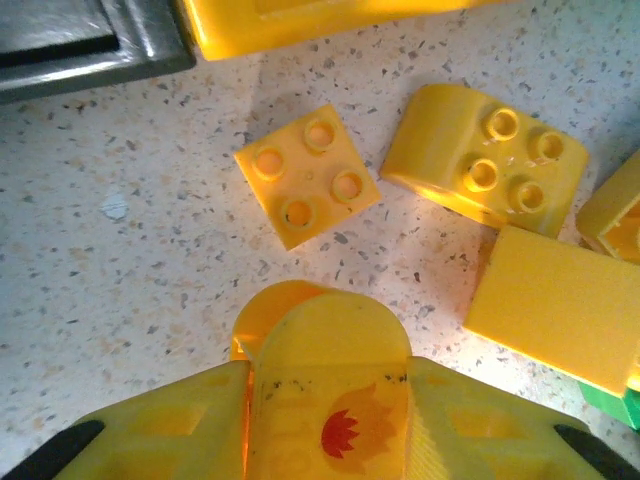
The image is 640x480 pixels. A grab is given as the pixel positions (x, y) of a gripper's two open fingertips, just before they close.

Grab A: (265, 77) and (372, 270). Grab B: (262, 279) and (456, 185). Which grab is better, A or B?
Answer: A

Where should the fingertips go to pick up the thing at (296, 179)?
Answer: [[227, 223], [379, 144]]

